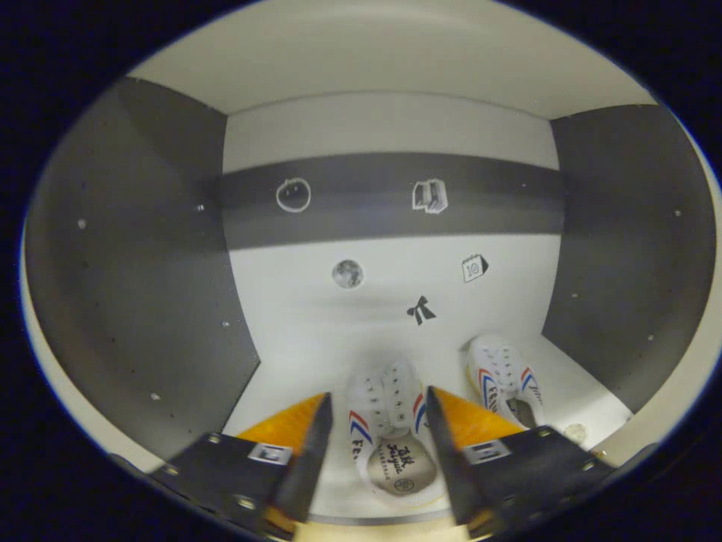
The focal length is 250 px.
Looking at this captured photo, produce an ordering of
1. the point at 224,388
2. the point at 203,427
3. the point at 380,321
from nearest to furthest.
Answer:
the point at 203,427
the point at 224,388
the point at 380,321

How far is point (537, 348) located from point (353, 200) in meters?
0.417

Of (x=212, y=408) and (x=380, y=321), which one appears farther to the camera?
(x=380, y=321)

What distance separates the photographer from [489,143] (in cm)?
26.7

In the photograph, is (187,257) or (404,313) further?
(404,313)

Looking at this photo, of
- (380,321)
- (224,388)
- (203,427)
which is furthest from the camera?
(380,321)

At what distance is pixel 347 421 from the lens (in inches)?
9.38

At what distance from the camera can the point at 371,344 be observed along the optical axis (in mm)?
367

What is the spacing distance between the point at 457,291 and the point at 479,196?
163mm

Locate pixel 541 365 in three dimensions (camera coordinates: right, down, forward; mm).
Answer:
(288, 171, 276)

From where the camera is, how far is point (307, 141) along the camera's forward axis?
0.276 metres

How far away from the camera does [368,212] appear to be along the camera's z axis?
12.03 inches

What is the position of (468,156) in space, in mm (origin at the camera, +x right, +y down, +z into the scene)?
(148, -183, 276)

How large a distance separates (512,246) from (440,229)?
12.5 centimetres

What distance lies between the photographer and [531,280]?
32.9 centimetres

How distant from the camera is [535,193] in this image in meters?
0.284

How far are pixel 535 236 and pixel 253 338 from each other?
0.506 meters

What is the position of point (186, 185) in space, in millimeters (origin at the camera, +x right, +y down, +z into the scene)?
(-210, -117, 215)

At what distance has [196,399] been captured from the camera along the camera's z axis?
19.2cm

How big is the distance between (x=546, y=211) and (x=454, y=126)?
210mm

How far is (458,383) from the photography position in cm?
29.1

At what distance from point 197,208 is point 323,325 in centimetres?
26.3

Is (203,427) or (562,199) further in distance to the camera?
(562,199)
